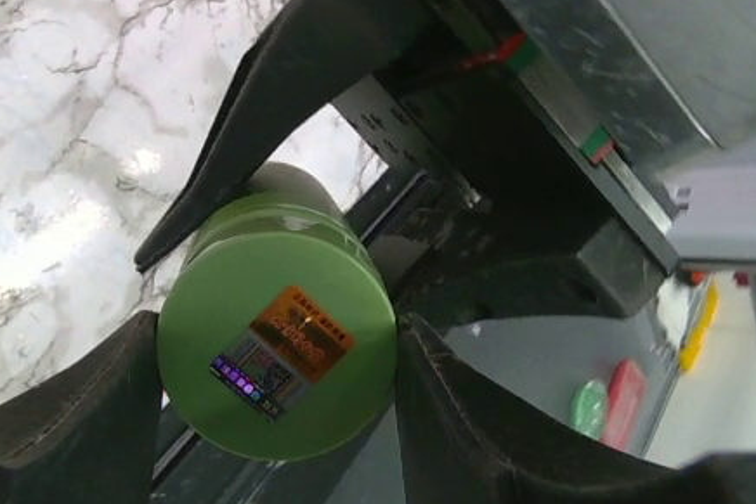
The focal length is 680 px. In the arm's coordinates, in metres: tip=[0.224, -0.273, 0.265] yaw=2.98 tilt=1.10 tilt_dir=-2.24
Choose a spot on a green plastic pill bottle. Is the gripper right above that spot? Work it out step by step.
Green plastic pill bottle: pixel (276, 321)
Spot straight below the gripper: (280, 324)
Gap right in the picture ≈ -0.011 m
Gap up in the picture ≈ 0.002 m
Picture right, in the arm's axes = (cos(yaw), sin(yaw)) = (cos(2.98), sin(2.98)) = (-0.987, 0.161)
Picture up, in the arm's axes = (-sin(yaw), cos(yaw)) = (-0.161, -0.987)
Move = gap right * picture right + gap up * picture up = -0.011 * (-0.987, 0.161) + 0.002 * (-0.161, -0.987) = (0.011, -0.004) m
Target = tip + move = (0.224, -0.273) + (0.011, -0.004) = (0.235, -0.277) m
Length of the move = sqrt(0.011^2 + (-0.004)^2) = 0.012 m
Lined up (within 0.02 m)? 0.012 < 0.02, so yes
